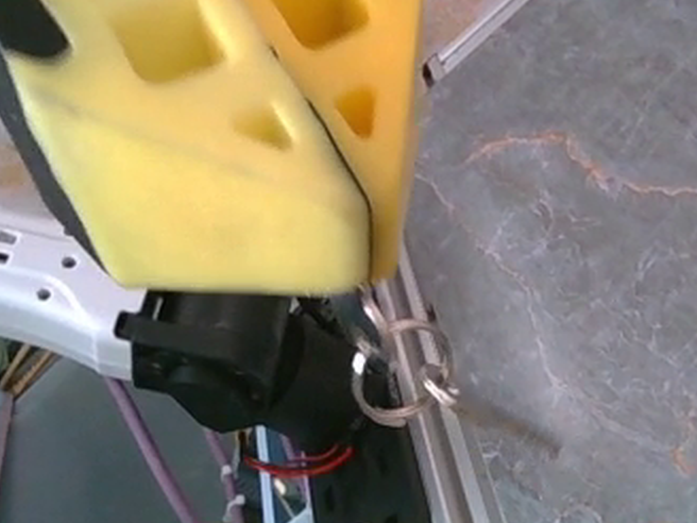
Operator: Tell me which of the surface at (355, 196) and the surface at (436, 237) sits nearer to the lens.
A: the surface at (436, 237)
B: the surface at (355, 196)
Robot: B
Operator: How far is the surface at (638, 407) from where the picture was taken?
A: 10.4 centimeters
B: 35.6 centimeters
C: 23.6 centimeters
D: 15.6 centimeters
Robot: B
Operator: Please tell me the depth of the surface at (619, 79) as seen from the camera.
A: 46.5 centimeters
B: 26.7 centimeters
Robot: A
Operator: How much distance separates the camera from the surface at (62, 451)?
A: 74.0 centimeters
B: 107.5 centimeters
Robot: A
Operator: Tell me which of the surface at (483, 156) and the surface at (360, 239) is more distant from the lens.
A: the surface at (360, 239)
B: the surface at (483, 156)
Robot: B
